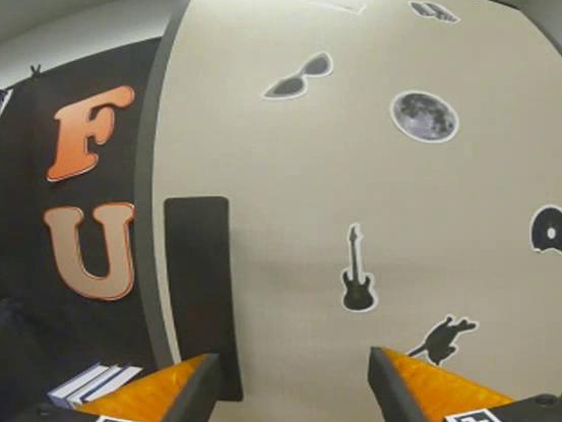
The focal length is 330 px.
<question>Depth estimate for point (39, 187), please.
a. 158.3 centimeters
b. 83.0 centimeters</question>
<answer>b</answer>
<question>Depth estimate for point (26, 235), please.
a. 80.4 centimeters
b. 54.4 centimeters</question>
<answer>a</answer>
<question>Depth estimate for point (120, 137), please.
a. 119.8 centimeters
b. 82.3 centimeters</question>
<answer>b</answer>
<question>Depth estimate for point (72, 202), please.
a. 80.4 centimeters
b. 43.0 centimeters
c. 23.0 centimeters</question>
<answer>a</answer>
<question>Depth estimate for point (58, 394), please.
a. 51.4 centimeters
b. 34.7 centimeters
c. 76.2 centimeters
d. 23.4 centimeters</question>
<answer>b</answer>
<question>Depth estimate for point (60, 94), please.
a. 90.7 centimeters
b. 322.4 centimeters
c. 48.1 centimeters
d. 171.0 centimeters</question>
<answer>a</answer>
